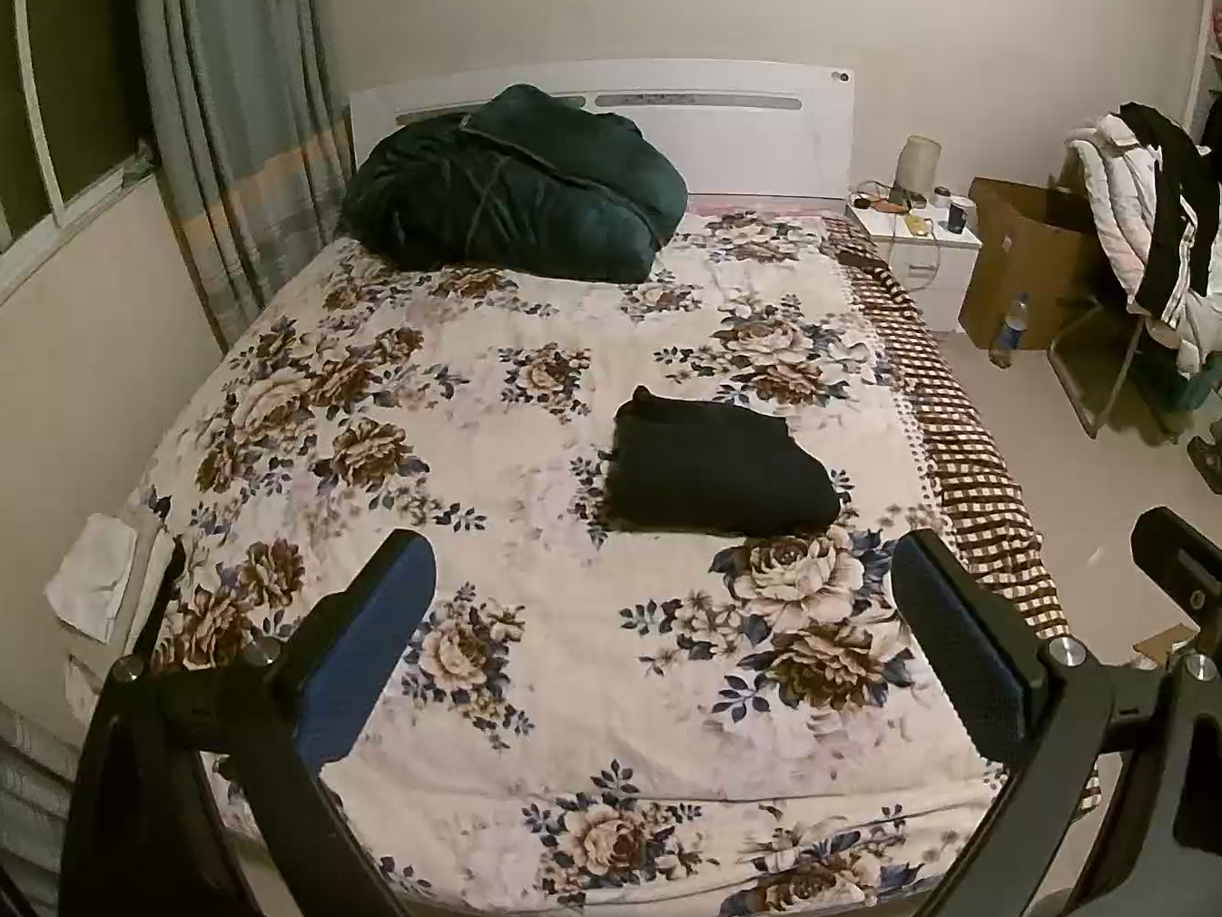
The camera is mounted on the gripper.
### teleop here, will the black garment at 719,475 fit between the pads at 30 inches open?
yes

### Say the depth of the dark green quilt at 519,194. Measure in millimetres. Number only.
1301

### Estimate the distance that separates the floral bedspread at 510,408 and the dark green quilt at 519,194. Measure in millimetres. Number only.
594

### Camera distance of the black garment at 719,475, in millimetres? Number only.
858

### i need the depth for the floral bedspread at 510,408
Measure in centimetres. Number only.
98.9

